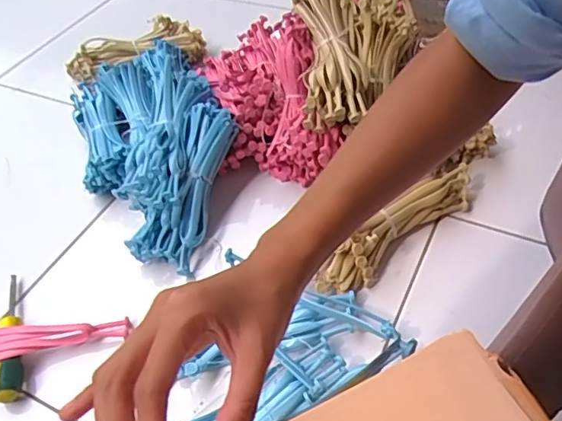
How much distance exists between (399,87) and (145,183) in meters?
0.359

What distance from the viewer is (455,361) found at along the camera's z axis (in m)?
0.266

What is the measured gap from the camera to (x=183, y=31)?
2.859 feet

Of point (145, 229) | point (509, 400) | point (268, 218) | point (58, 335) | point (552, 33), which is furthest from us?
point (268, 218)

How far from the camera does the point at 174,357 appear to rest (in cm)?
24.4

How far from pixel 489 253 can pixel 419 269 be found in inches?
3.19

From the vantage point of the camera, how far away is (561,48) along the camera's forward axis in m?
0.288

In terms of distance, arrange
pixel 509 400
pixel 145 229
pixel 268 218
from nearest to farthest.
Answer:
pixel 509 400 → pixel 145 229 → pixel 268 218

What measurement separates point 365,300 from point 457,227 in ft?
0.495

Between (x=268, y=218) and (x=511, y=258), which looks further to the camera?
(x=268, y=218)

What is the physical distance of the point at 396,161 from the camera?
0.326m

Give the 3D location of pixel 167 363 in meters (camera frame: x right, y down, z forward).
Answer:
(-0.052, 0.069, 0.242)

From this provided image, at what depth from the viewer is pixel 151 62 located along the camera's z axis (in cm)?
81.4

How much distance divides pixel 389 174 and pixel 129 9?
960 millimetres

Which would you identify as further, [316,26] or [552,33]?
[316,26]

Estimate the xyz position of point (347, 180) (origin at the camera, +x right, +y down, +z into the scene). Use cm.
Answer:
(4.0, -1.8, 31.7)

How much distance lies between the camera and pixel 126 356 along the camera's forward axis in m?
0.253

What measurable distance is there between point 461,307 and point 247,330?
0.367 metres

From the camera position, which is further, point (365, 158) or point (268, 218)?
point (268, 218)

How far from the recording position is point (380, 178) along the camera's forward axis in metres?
0.323

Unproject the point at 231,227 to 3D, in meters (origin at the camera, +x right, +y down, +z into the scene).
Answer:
(-0.072, 0.025, 0.782)

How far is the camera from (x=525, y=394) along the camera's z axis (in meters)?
0.253

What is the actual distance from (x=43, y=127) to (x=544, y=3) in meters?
0.743
